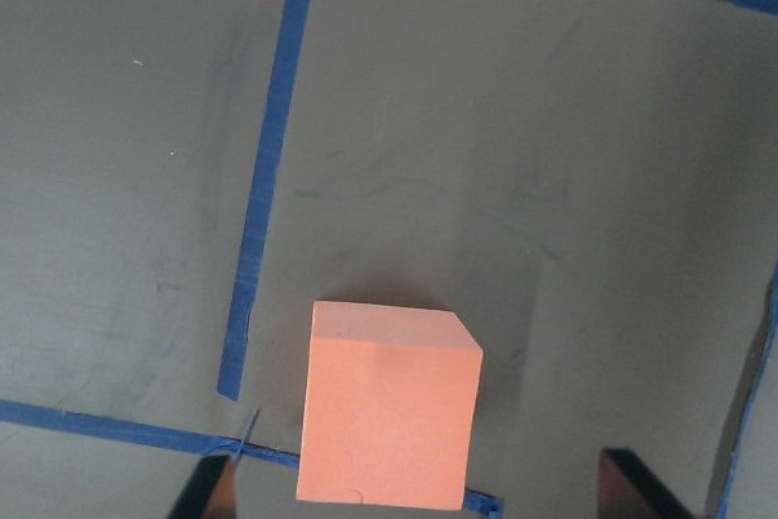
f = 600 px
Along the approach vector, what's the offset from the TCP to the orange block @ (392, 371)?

It's 5.0 centimeters.

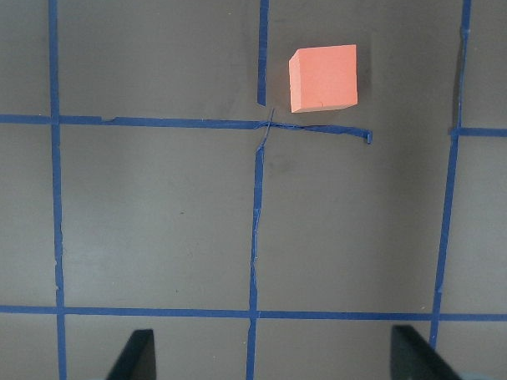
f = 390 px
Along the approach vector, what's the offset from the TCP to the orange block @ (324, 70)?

It's 25.8 centimeters.

